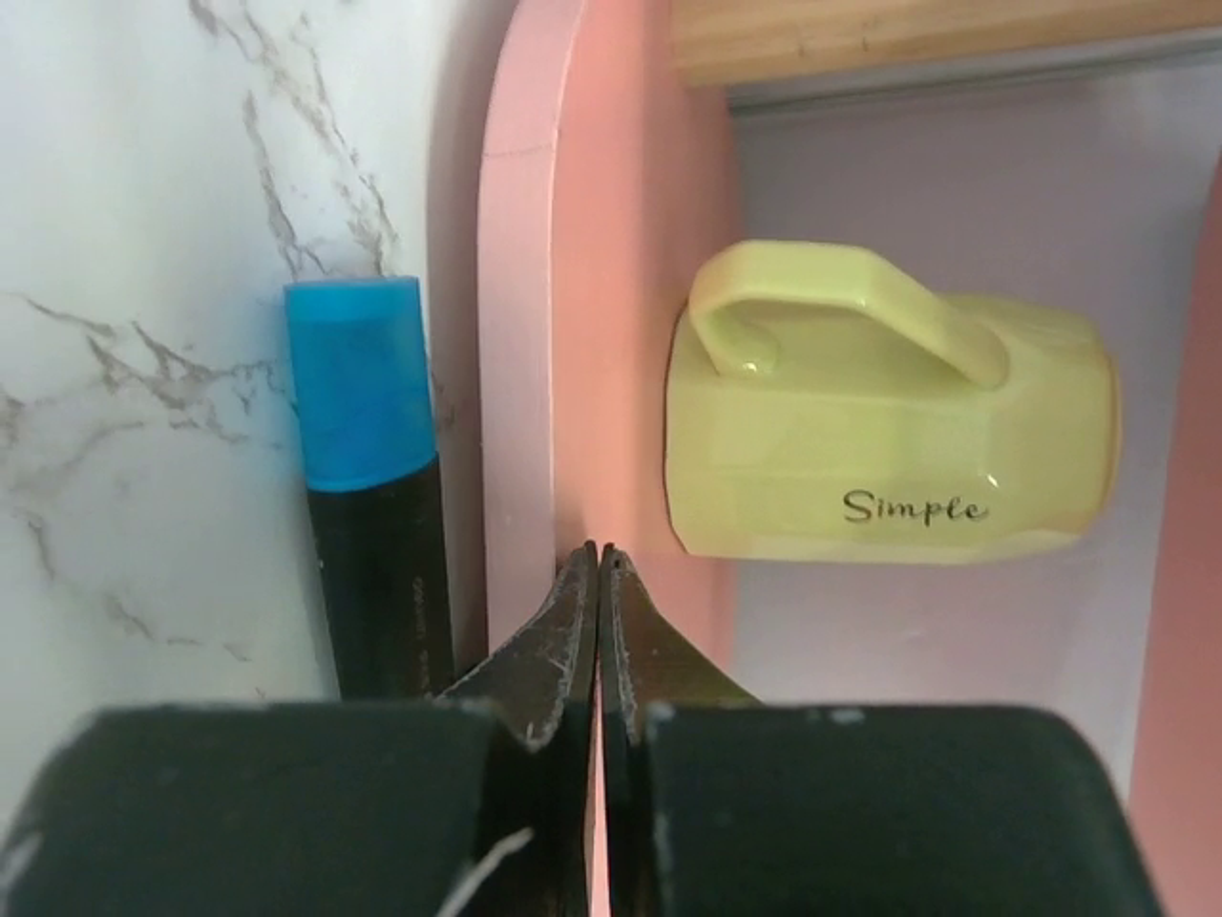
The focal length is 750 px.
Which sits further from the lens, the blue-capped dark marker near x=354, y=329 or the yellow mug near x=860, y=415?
Of the two, the yellow mug near x=860, y=415 and the blue-capped dark marker near x=354, y=329, the farther is the yellow mug.
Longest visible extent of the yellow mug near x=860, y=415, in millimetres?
Measured along its longest side, the yellow mug near x=860, y=415 is about 111 millimetres.
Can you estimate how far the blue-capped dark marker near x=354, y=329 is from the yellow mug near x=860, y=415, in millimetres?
The yellow mug near x=860, y=415 and the blue-capped dark marker near x=354, y=329 sit about 126 millimetres from each other.
